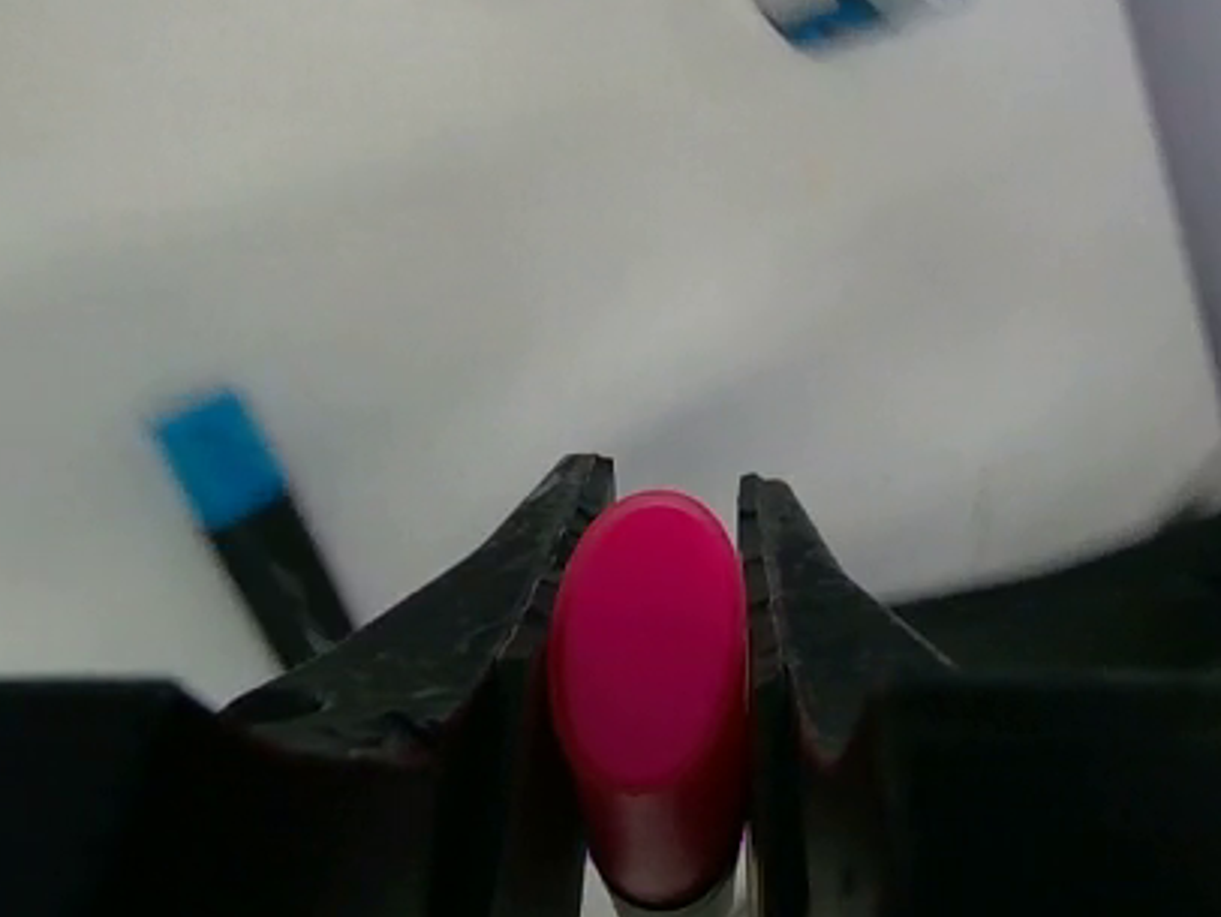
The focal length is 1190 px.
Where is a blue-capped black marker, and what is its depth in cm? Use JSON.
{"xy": [218, 449], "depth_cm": 33.1}
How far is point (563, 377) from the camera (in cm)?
41.8
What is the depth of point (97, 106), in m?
0.33
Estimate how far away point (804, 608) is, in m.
0.10
